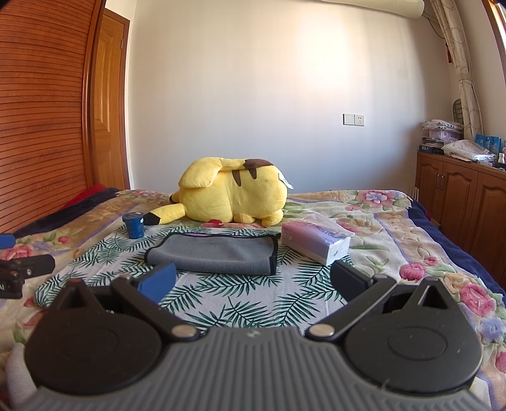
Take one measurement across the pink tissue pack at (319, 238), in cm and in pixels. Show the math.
Physical size ≈ 16.8 cm
Endpoints: (287, 221), (347, 253)
Apparent size = √((347 − 287)² + (253 − 221)²) = 68 px
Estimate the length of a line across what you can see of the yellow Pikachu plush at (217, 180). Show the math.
Physical size ≈ 21.6 cm
Endpoints: (217, 219), (218, 157)
Apparent size = √((218 − 217)² + (219 − 157)²) = 62 px
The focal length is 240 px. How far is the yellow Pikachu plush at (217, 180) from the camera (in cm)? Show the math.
Distance from the camera = focal length × physical size ÷ apparent size = 240 × 21.6 ÷ 62 = 83.6 cm
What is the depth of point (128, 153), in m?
1.878
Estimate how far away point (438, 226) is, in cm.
124.5
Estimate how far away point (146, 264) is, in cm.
48.9
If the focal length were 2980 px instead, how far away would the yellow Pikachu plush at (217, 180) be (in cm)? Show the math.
Distance from the camera = focal length × physical size ÷ apparent size = 2980 × 21.6 ÷ 62 = 1038.2 cm
